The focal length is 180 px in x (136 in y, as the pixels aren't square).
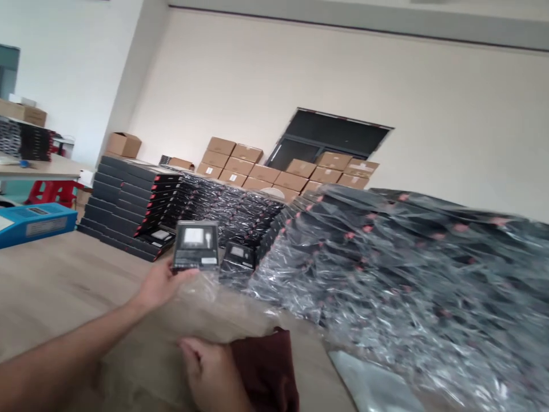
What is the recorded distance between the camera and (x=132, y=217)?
0.437 m

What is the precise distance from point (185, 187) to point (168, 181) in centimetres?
21.3

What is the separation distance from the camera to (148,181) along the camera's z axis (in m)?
0.403

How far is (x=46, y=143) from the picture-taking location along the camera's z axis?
81.4 cm

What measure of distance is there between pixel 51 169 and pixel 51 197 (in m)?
0.815

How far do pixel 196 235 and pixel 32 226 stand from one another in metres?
0.441

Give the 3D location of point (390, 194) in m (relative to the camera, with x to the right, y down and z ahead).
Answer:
(0.244, -0.034, 0.504)

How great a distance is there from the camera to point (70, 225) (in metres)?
0.429

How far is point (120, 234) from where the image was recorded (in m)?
0.447

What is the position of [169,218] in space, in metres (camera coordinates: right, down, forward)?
(-0.464, 0.078, 0.731)

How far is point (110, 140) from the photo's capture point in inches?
84.23

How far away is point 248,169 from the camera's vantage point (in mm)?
2317

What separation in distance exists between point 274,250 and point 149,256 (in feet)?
1.203

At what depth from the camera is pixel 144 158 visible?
261.9 centimetres

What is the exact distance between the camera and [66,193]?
154.3 cm

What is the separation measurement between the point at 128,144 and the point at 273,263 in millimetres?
3219

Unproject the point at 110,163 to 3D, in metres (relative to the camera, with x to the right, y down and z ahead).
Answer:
(-0.436, -0.155, 0.388)
